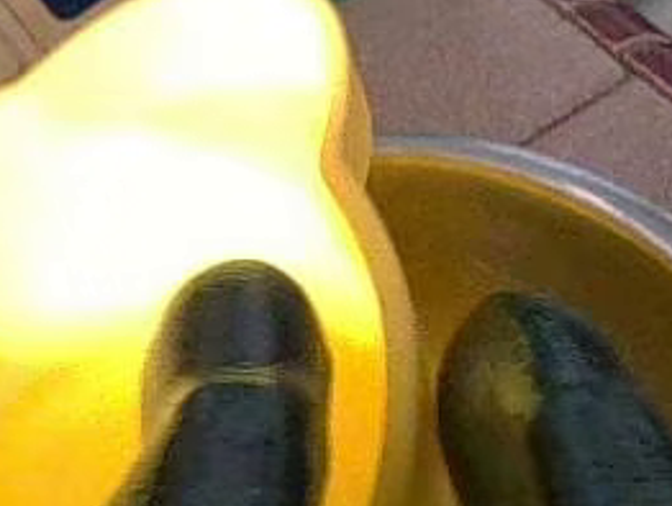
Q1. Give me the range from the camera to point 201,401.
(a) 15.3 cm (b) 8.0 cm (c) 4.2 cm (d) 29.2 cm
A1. b

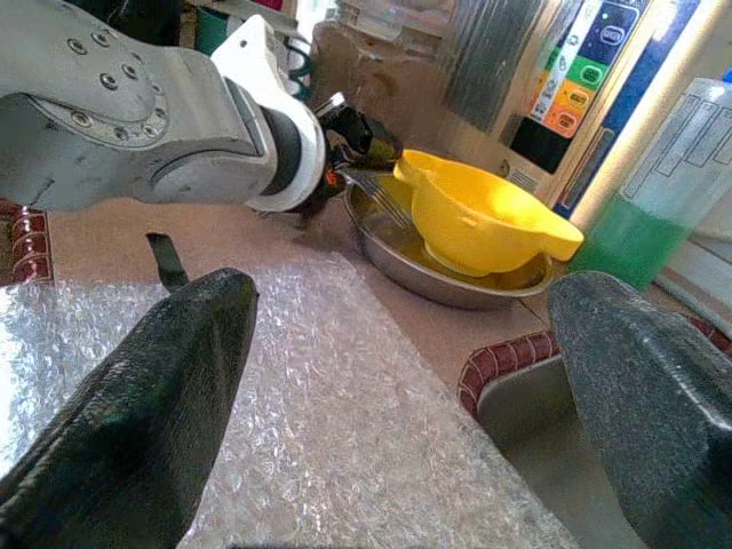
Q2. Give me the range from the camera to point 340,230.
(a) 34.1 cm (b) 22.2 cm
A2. a

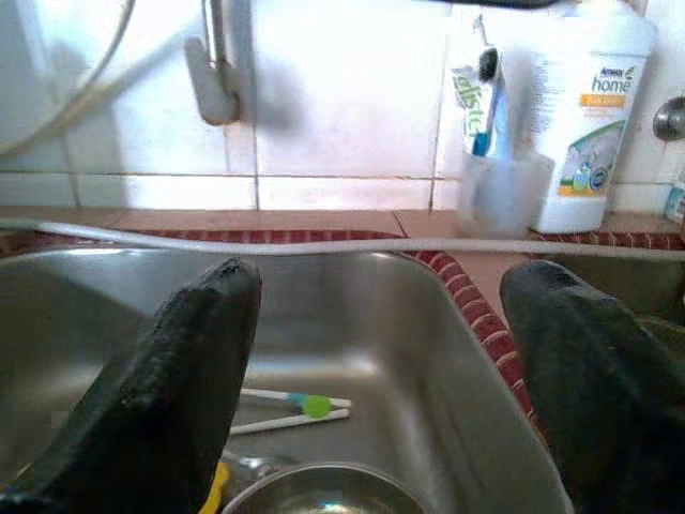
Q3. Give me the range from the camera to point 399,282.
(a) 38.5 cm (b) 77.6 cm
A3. a

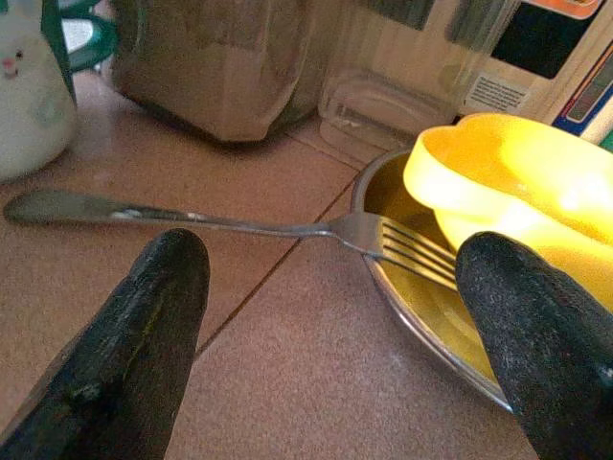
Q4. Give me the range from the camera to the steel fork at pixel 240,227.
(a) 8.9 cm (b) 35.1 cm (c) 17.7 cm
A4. c

